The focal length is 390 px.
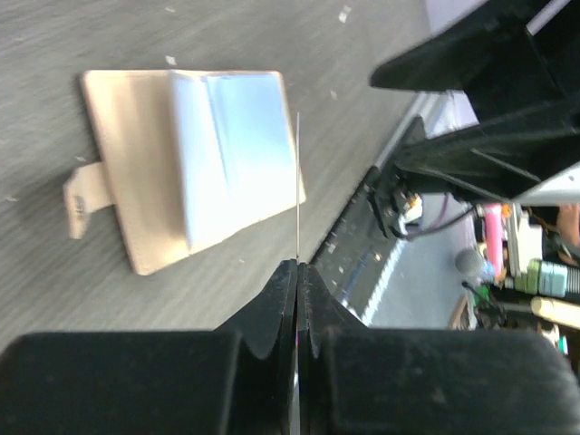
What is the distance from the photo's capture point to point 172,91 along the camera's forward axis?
220 millimetres

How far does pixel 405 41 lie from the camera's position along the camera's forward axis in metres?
0.529

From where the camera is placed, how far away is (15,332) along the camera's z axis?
0.167 m

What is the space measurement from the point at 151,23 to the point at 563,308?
72.7 cm

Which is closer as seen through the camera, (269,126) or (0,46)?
(0,46)

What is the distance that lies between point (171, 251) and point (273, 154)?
107 millimetres

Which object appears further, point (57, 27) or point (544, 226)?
point (544, 226)

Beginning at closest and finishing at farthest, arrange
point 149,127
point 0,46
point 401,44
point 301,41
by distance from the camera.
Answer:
point 0,46 → point 149,127 → point 301,41 → point 401,44

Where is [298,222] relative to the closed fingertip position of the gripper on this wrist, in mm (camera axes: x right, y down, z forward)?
(6, -15, 180)

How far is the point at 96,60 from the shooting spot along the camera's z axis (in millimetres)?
193

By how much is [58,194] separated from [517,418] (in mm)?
196

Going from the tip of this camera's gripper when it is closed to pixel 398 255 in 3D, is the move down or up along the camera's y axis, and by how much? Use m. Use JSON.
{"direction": "down", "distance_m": 0.030}

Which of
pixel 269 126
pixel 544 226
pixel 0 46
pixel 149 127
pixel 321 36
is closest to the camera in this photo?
pixel 0 46

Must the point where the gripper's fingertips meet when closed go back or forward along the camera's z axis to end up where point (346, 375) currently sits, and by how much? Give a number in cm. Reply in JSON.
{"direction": "back", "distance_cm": 11.8}

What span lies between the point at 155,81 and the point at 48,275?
0.377 feet

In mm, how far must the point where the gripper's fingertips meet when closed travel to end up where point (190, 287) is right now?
112

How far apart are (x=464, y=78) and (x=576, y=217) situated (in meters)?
1.369

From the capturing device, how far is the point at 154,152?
8.61 inches

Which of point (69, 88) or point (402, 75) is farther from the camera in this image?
point (402, 75)

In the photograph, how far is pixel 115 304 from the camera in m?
0.202

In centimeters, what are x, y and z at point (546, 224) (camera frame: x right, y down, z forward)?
(92.2, 2.4, 136.5)

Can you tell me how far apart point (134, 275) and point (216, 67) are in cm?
14.0

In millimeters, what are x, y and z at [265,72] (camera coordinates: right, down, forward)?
(-18, -107, 289)

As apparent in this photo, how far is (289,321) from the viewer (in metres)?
0.086

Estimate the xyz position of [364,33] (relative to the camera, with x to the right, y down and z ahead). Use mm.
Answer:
(83, -203, 427)

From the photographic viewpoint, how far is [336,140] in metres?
0.381

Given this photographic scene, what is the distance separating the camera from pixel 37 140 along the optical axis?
0.173 m
